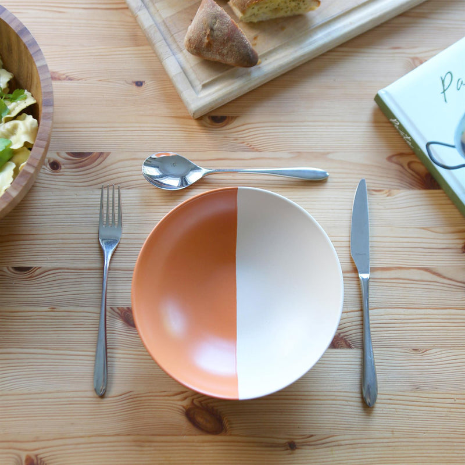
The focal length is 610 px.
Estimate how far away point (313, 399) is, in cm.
59.4
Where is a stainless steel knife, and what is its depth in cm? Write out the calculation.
Position in the image: (364, 282)
Edge pixels: (359, 182), (369, 406)
Span in pixels = √((369 − 359)² + (406 − 182)²) = 224 px
Actual span ≈ 22.3 cm
Distance = focal length × actual span / span in pixels = 610 × 22.3 / 224 = 60.7 cm
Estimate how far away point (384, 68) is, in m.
0.649
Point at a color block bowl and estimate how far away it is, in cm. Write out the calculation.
Position in the image: (236, 293)
Edge pixels: (168, 372), (306, 211)
Span in pixels = √((306 − 168)² + (372 − 211)²) = 212 px
Actual span ≈ 19.7 cm
Distance = focal length × actual span / span in pixels = 610 × 19.7 / 212 = 56.7 cm
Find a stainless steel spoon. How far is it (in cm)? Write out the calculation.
Position in the image: (190, 172)
Edge pixels: (142, 171), (328, 174)
Span in pixels = √((328 − 142)² + (174 − 171)²) = 186 px
Actual span ≈ 18.7 cm
Distance = focal length × actual span / span in pixels = 610 × 18.7 / 186 = 61.3 cm
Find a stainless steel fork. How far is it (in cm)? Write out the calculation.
Position in the image: (107, 248)
Edge pixels: (99, 394), (113, 185)
Span in pixels = √((113 − 99)² + (394 − 185)²) = 209 px
Actual span ≈ 20.6 cm
Distance = focal length × actual span / span in pixels = 610 × 20.6 / 209 = 60.1 cm
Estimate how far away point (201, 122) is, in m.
0.632
